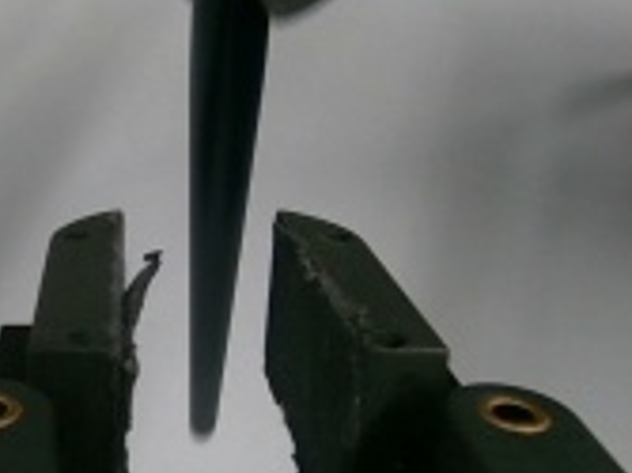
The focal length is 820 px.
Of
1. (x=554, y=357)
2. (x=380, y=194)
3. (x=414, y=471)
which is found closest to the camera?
(x=414, y=471)

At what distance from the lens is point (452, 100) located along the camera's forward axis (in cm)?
33.1

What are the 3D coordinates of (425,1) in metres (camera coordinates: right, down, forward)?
(0.044, -0.099, 0.364)

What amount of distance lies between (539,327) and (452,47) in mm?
128

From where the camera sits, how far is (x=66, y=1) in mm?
313

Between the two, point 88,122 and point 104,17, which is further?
point 104,17

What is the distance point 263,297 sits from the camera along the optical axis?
25.5 centimetres

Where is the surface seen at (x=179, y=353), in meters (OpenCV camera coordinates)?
(-0.040, 0.034, 0.237)

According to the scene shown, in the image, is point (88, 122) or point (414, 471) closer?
point (414, 471)

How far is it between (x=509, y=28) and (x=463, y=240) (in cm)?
11.9

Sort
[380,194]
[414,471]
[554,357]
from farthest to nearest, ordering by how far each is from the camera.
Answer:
[380,194], [554,357], [414,471]

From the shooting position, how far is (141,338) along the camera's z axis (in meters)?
0.237

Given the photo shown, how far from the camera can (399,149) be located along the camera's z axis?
30.9cm

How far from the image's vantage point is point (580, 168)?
326 millimetres

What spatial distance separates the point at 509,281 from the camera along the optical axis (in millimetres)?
286

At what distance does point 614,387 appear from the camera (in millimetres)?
272

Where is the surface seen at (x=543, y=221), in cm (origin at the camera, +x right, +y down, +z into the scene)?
(7.5, -0.5, 30.5)

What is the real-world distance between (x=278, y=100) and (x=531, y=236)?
3.91 inches

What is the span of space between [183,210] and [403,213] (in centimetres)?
7.5

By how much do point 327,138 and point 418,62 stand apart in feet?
0.198

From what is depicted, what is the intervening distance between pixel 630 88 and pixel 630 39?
0.107 ft

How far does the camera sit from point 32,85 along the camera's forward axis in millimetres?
283

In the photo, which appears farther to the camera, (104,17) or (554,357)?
(104,17)
